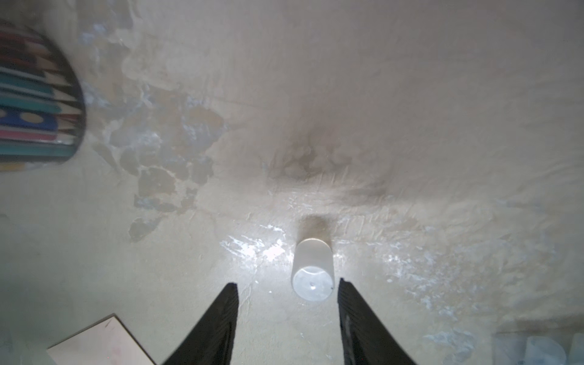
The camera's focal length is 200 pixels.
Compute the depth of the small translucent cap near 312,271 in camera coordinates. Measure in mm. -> 112
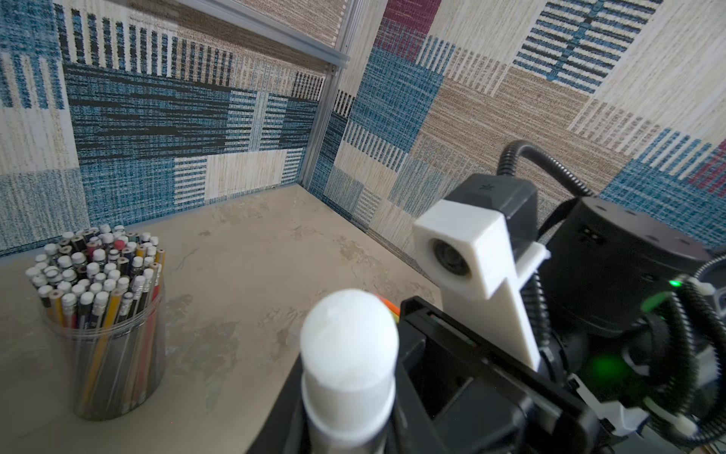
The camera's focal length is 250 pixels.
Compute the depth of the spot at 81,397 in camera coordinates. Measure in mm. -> 250
